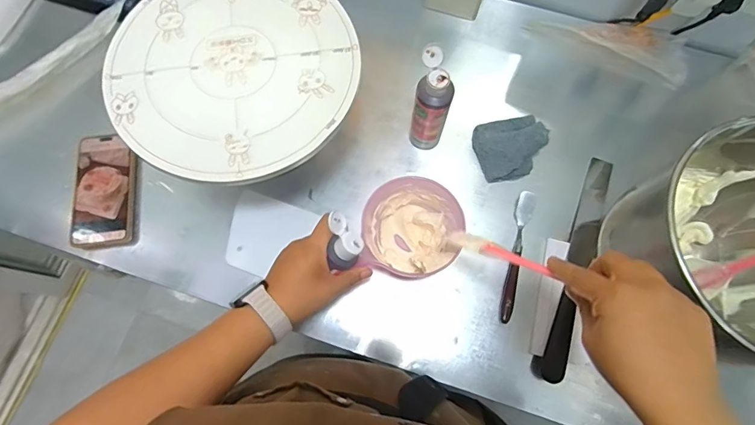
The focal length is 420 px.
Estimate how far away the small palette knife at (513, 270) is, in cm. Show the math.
Edges: (528, 191), (500, 322)
Real size parallel to the image plane ≈ 17.7 cm
Size in the image = √((528 - 500)² + (322 - 191)²) = 134 px
Depth = focal length · real size / size in the image = 420 · 17.7 / 134 = 55.5 cm
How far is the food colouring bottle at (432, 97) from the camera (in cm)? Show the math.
Edges: (440, 47), (422, 149)
Real size parallel to the image plane ≈ 13.5 cm
Size in the image = √((440 - 422)² + (149 - 47)²) = 104 px
Depth = focal length · real size / size in the image = 420 · 13.5 / 104 = 54.5 cm
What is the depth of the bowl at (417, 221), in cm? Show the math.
Edges: (360, 227), (466, 227)
Real size parallel to the image plane ≈ 13.5 cm
Size in the image = 466 - 360 = 106 px
Depth = focal length · real size / size in the image = 420 · 13.5 / 106 = 53.5 cm
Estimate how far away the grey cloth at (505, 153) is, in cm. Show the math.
Edges: (471, 141), (548, 141)
Real size parallel to the image plane ≈ 10.9 cm
Size in the image = 548 - 471 = 77 px
Depth = focal length · real size / size in the image = 420 · 10.9 / 77 = 59.5 cm
